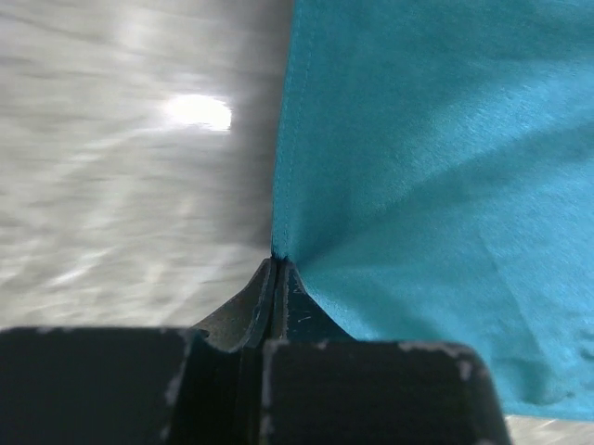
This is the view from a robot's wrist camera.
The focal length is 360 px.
Measure how far the spot at pixel [279, 331] and the spot at pixel [323, 171] are from each other.
A) 0.13 meters B) 0.05 meters C) 0.08 meters D) 0.22 meters
C
How far would I have to move to get from the spot at pixel [79, 109] to the spot at pixel [257, 132] in a straight line?
A) 0.06 meters B) 0.11 meters C) 0.04 meters
A
How far off is the spot at pixel [257, 132] from whoever took this picture?
A) 0.08 meters B) 0.14 meters C) 0.05 meters
B
Please give distance of the spot at pixel [338, 373] from the spot at pixel [438, 158].
A) 0.37 meters B) 0.26 meters C) 0.18 meters D) 0.13 meters
D
Along the viewing direction, how far away is the spot at pixel [79, 109]?
A) 0.03 meters B) 0.13 meters C) 0.06 meters
B
I need to know if the spot at pixel [438, 158] is closer than 0.09 meters to the camera.
A) Yes B) No
B
